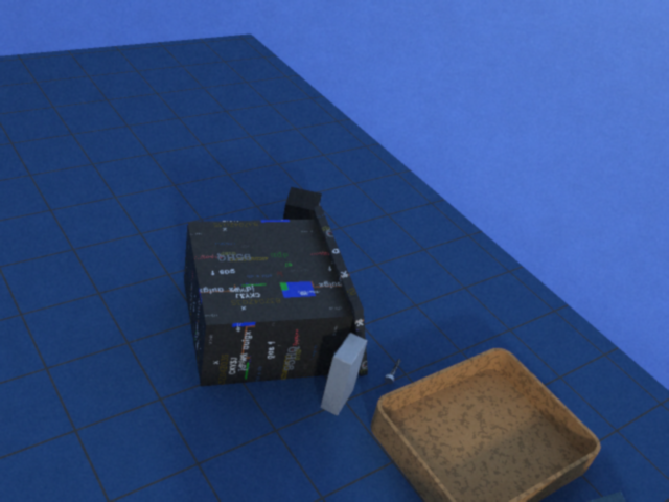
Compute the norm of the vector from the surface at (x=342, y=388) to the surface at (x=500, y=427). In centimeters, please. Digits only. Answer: 12
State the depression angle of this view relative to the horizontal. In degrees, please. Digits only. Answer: 38
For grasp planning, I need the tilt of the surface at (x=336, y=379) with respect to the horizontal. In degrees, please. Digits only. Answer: 90
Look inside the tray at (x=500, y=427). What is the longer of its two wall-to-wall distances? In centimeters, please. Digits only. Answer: 12
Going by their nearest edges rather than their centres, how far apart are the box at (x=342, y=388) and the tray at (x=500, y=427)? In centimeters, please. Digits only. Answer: 2
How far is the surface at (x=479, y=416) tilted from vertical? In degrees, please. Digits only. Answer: 90
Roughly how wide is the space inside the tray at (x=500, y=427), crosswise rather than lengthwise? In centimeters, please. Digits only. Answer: 10
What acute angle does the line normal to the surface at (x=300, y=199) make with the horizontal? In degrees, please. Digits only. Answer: 90
